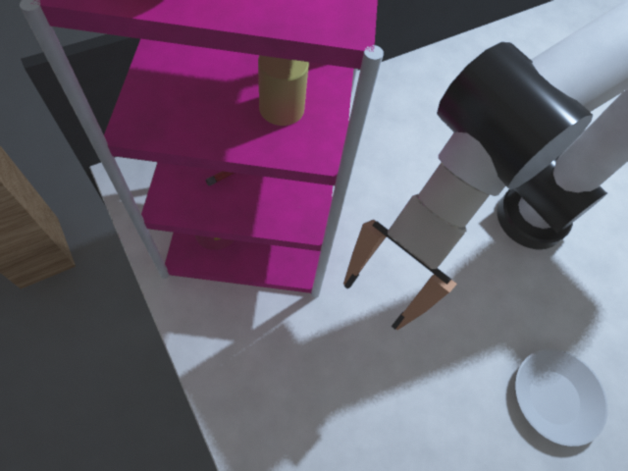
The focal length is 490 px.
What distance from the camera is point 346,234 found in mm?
863

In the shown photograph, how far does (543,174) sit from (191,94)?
0.565 m

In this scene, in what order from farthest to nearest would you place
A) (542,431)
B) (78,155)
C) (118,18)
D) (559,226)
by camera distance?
(78,155) → (559,226) → (542,431) → (118,18)

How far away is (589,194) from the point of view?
762 millimetres

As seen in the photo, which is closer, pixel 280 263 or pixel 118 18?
pixel 118 18

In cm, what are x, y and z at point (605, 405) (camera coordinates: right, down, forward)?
(44.1, 25.7, 73.8)

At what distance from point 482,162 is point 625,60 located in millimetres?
152

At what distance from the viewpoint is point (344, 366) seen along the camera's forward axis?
757 mm

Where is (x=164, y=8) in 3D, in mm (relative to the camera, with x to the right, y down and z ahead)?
(-110, -167, 359)

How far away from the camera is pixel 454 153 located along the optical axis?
0.488m

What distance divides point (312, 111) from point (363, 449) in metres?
0.482

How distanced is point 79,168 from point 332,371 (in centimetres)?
157.7

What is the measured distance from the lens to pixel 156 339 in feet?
5.392

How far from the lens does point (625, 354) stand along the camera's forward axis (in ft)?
2.634

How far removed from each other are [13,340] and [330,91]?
1541 millimetres

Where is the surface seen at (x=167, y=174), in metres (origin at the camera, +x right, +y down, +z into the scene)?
(-0.203, -0.085, 0.677)

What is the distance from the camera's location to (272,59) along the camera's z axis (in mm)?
475

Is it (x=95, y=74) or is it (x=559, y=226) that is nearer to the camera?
(x=95, y=74)

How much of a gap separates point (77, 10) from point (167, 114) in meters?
0.172

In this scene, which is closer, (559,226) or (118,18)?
(118,18)

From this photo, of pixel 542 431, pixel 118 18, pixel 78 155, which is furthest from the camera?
pixel 78 155

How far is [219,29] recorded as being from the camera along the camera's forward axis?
353 millimetres

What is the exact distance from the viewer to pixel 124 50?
28.39 inches
